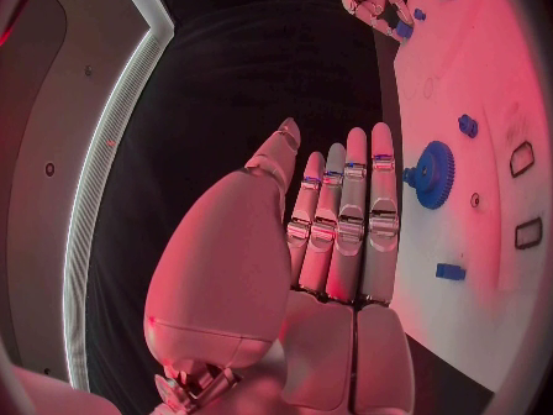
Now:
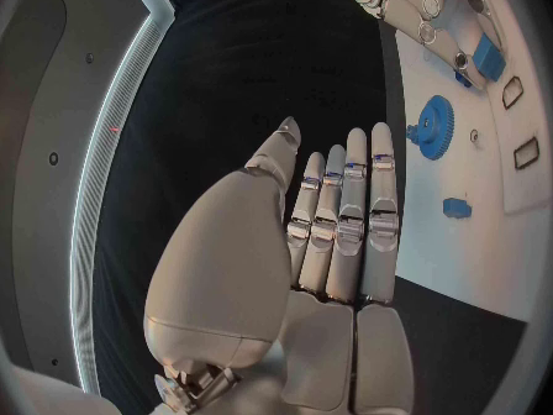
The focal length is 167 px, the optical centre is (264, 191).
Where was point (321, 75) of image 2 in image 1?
[318, 100]
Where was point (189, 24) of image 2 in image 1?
[188, 41]
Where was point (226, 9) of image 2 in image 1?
[225, 27]
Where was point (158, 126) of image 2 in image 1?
[155, 143]
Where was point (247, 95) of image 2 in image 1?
[243, 118]
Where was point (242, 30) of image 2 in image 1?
[240, 50]
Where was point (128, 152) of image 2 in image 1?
[125, 167]
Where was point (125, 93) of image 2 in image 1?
[123, 106]
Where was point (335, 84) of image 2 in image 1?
[331, 109]
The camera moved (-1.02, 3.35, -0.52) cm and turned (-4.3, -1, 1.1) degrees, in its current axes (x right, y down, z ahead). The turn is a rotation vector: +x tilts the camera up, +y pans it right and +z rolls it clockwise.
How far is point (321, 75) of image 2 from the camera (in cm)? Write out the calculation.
Match in image 1: (318, 100)
Lens distortion: too large to triangulate
Depth by eye ≈ 61.0 cm
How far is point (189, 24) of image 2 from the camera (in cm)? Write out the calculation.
Match in image 1: (188, 41)
Lens distortion: too large to triangulate
Depth by eye ≈ 106.6 cm
